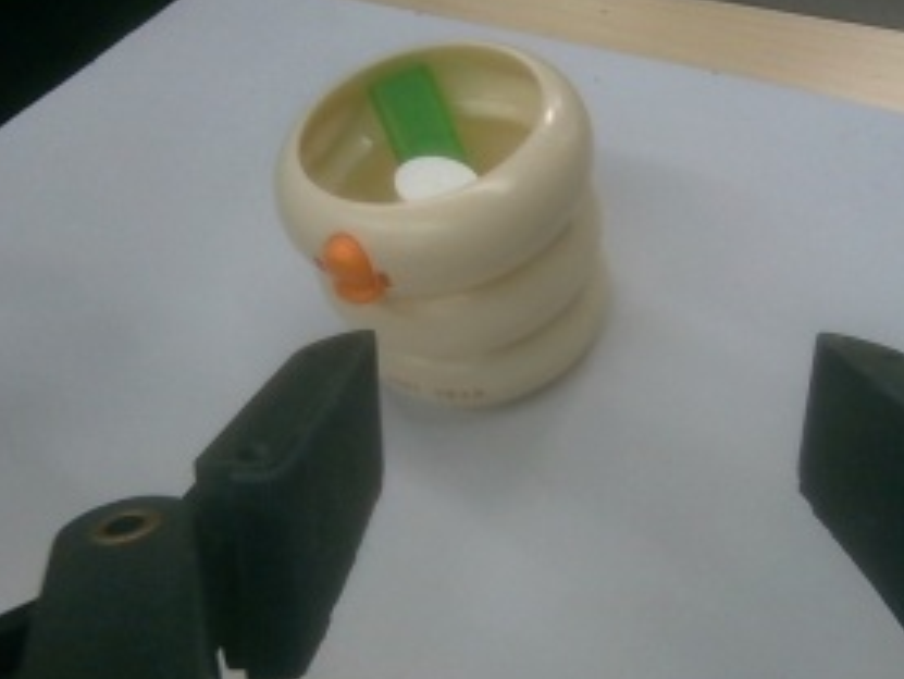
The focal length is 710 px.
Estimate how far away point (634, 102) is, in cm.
36.6
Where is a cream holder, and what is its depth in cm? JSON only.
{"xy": [465, 272], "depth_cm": 20.5}
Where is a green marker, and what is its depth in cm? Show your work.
Position in the image: (435, 174)
Opposite edges: (388, 145), (452, 119)
Apparent span = sqrt((452 - 388)**2 + (145 - 119)**2) = 69 px
Real span ~ 2.3 cm
Distance from the camera = focal length * real span / apparent span = 710 * 2.3 / 69 = 23.7 cm
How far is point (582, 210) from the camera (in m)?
0.231
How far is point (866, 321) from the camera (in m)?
0.267
